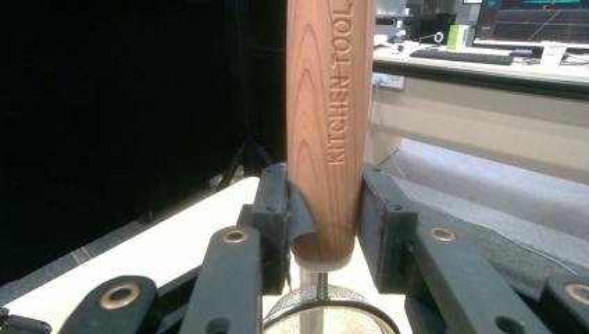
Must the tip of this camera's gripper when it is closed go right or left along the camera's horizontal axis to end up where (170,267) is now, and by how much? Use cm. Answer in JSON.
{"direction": "left", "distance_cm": 19.5}

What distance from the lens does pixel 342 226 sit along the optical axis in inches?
3.68

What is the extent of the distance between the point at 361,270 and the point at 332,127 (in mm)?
407

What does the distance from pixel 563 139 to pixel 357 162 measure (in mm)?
1335

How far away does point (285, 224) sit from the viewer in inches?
3.01

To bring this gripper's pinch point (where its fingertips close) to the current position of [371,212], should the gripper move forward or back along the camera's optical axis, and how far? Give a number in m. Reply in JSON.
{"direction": "back", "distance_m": 0.027}

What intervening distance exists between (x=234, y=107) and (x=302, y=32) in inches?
50.29

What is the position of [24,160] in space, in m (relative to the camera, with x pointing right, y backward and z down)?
(-0.728, -0.810, -0.016)

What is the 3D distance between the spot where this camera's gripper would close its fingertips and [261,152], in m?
1.24

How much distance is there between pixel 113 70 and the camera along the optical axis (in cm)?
91.1

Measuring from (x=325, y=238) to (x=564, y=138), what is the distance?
1338 millimetres

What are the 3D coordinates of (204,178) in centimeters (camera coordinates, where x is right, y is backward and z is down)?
(-38.6, -131.0, 5.3)

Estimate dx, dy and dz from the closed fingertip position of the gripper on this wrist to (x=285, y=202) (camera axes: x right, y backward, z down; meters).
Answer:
(-0.011, 0.031, 0.003)

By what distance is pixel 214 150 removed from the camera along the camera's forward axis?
4.287ft

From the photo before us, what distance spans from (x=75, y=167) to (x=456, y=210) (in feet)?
4.92

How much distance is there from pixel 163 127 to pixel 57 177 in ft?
1.15

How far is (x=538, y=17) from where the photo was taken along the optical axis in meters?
1.24

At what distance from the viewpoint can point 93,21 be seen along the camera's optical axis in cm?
83.8

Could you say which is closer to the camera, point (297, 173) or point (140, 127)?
point (297, 173)

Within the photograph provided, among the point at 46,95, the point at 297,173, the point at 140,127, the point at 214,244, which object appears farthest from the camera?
the point at 140,127

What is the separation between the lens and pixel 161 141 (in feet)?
3.62

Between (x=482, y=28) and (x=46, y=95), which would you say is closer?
(x=46, y=95)

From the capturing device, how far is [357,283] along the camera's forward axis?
1.400 ft

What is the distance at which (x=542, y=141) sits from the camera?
1.08m

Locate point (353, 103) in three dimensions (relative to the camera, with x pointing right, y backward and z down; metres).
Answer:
(0.017, -0.084, -0.018)

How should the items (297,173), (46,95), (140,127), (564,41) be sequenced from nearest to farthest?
(297,173), (46,95), (140,127), (564,41)
